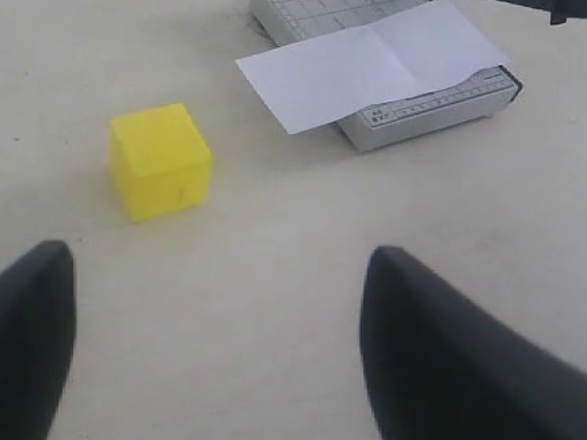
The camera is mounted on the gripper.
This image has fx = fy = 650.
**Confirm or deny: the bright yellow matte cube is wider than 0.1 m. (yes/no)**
no

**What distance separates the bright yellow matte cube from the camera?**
0.483 m

